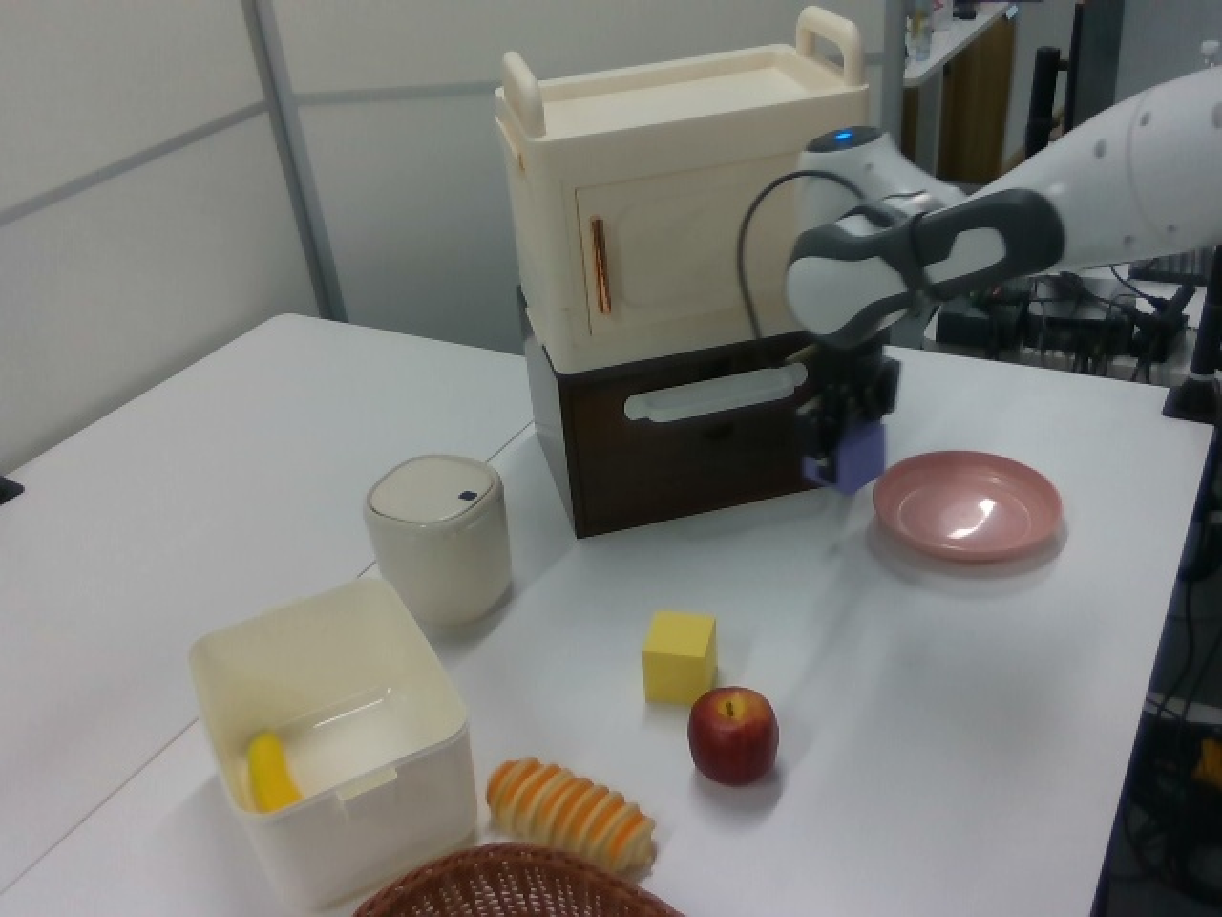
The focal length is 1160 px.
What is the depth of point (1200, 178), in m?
0.700
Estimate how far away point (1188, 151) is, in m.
0.700
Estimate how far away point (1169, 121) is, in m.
0.712
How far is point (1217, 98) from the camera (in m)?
0.689
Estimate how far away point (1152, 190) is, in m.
0.727
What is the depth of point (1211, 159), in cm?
69.0
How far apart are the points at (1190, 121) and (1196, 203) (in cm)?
4.9
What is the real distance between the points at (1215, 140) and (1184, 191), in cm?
3.5
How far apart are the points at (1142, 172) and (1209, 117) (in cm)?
5.0
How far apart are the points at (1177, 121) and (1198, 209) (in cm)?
5.5
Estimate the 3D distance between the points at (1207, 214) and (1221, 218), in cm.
0.8
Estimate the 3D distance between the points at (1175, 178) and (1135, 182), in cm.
2.7
